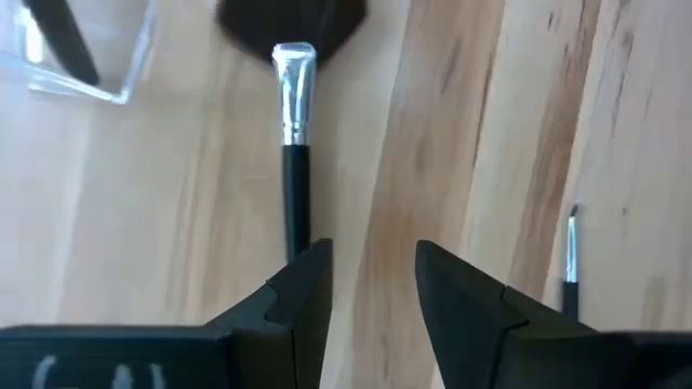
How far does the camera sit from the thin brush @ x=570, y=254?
Its depth is about 16 centimetres.
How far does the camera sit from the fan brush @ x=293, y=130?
Its depth is about 16 centimetres.
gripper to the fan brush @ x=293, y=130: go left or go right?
Pretty sure it's left.
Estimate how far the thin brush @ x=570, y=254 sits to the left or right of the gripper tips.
9 centimetres right, approximately.
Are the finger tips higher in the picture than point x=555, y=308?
Yes.
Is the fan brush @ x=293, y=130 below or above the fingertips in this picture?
The fan brush @ x=293, y=130 appears above the fingertips in the picture.
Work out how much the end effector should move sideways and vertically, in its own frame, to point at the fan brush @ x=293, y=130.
Shift 4 centimetres left and 3 centimetres up.
